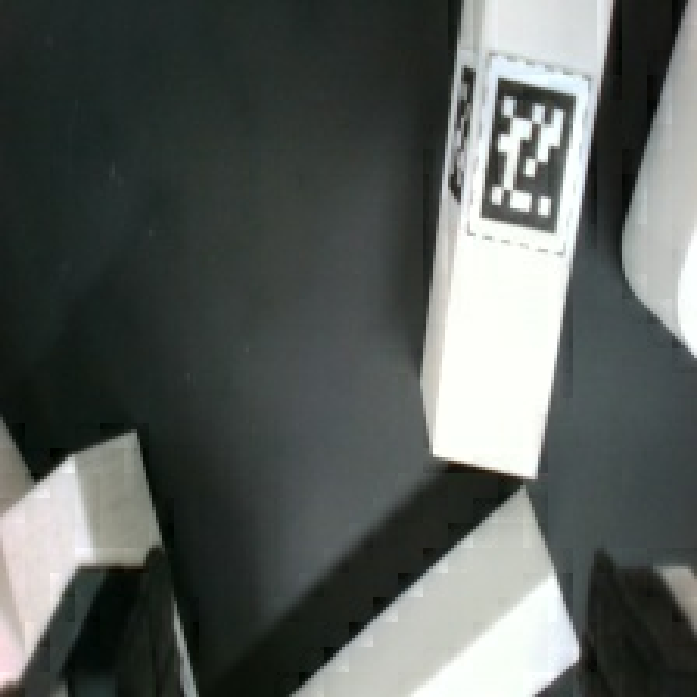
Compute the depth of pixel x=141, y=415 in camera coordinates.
172 millimeters.
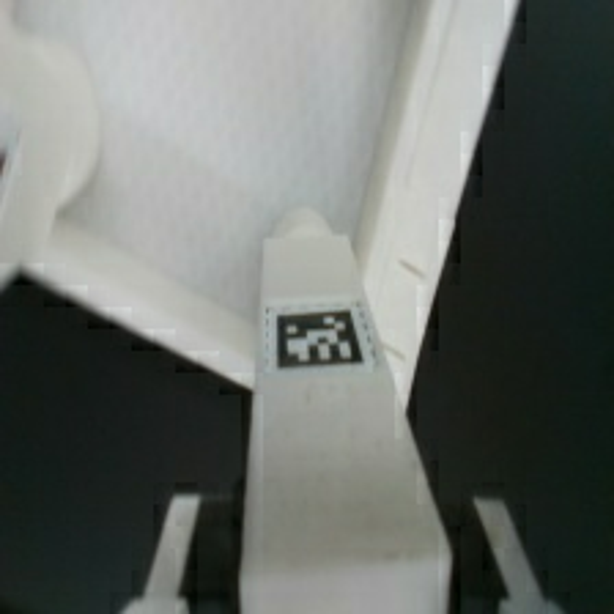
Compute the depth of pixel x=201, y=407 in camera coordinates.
200 millimeters.
